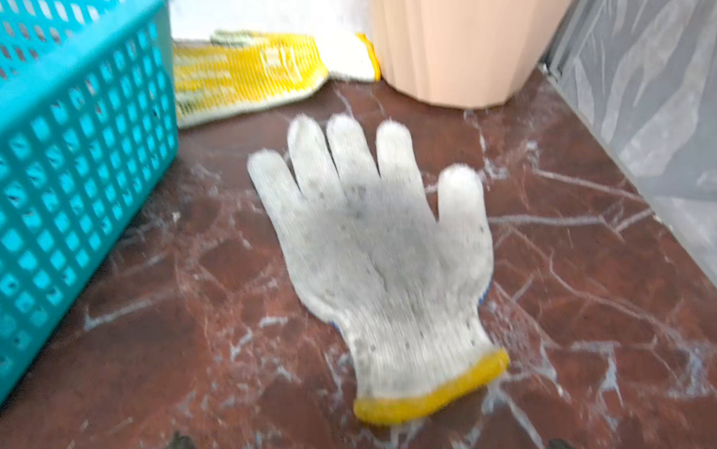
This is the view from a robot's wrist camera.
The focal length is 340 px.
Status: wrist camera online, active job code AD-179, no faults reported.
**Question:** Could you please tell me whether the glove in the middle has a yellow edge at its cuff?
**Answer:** Yes, the cuff of the glove in the middle has a yellow edge.

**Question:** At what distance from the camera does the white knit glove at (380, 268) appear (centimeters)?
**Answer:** approximately 19.9cm

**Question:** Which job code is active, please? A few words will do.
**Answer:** Job code AD-179

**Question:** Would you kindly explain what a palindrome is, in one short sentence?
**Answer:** A palindrome is a word or phrase that reads the same forwards and backwards.

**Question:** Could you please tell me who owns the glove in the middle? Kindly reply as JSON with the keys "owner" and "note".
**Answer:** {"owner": null, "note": "The photo can't show who owns the glove."}

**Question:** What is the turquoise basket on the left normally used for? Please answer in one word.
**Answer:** Storage

